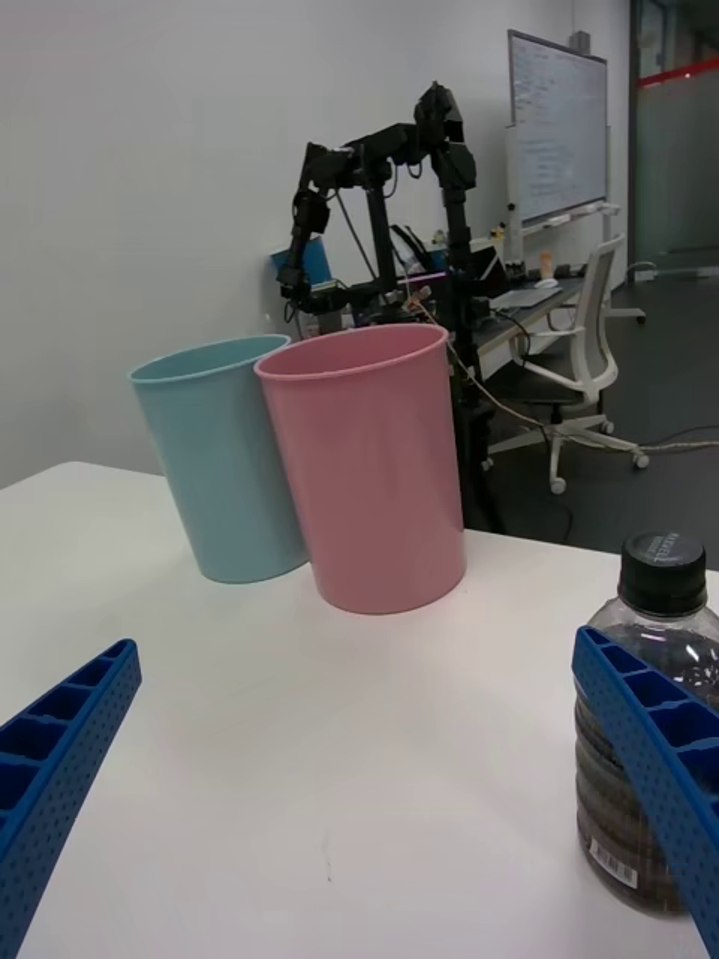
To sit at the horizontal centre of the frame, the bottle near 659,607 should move left.
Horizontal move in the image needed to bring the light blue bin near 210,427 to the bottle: right.
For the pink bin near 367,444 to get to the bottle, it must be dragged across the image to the right.
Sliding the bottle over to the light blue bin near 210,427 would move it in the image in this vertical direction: up.
